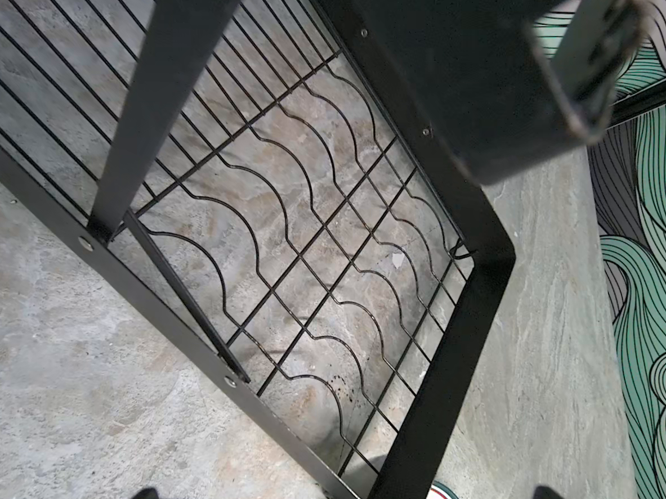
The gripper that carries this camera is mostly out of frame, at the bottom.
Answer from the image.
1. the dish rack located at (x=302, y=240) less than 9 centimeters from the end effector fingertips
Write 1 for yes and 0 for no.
0
